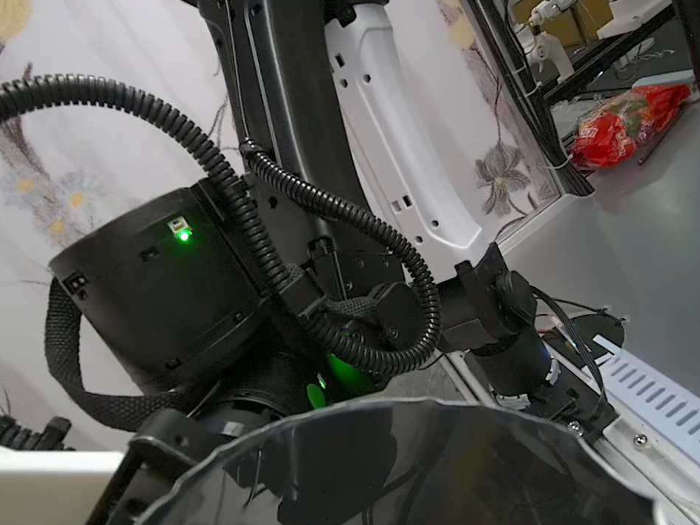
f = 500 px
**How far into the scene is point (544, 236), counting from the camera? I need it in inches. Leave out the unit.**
28.3

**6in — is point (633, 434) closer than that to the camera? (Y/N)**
N

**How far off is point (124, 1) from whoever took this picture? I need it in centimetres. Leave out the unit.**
66.0

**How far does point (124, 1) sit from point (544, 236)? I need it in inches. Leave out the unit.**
24.4

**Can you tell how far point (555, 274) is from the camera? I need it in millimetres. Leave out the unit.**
617

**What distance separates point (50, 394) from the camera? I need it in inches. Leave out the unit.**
28.9

